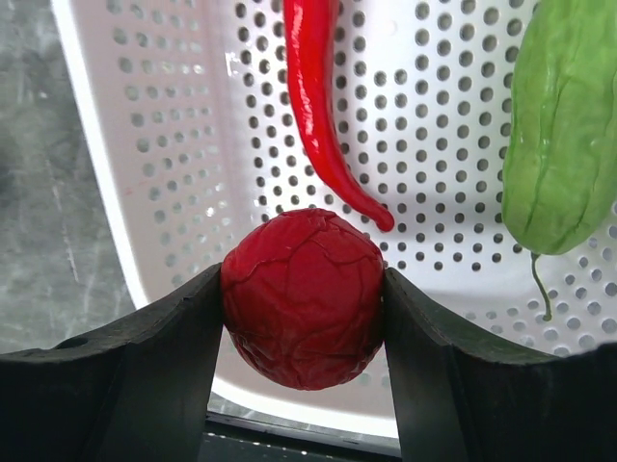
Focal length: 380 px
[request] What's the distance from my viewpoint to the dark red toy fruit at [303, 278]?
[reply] The depth is 11.9 cm.
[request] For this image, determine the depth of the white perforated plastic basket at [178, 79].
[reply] 19.4 cm or so.
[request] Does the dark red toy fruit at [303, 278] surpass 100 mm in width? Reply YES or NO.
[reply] NO
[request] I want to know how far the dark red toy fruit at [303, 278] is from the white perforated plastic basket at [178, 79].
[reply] Somewhere around 13.7 cm.
